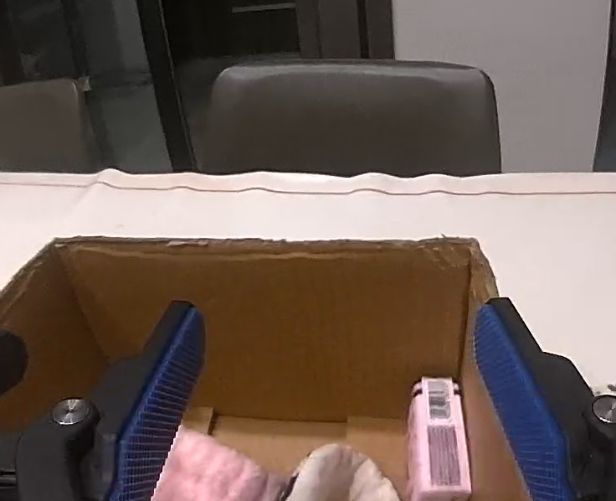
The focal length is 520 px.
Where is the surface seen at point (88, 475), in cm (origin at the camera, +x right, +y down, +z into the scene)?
(-3.4, 3.6, 7.1)

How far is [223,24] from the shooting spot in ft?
10.277

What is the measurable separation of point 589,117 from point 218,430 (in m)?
1.335

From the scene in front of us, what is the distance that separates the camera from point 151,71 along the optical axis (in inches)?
60.59

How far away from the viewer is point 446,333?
260mm

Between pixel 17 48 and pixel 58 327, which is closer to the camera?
pixel 58 327

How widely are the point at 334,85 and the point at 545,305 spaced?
0.355 m

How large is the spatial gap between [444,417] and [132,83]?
166.5cm

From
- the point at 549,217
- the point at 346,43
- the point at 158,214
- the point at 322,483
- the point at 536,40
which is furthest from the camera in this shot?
the point at 346,43

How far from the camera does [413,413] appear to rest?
264mm

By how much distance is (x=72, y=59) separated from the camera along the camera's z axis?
1585 millimetres

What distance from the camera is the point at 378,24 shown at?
123.0cm

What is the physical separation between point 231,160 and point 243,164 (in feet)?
0.055

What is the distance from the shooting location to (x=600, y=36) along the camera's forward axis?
1.101 meters

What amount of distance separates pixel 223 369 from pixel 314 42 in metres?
1.428

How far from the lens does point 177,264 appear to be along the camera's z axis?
258mm

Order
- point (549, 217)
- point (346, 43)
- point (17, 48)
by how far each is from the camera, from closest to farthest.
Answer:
point (549, 217)
point (346, 43)
point (17, 48)

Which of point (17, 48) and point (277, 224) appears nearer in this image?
point (277, 224)

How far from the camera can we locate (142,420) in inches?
3.27

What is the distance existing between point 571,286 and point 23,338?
15.75 inches

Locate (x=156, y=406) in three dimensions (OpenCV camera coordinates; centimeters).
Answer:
(-2.8, 2.9, 9.0)

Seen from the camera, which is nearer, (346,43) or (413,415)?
(413,415)

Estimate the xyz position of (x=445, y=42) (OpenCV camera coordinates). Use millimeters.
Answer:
(355, -529, 1218)
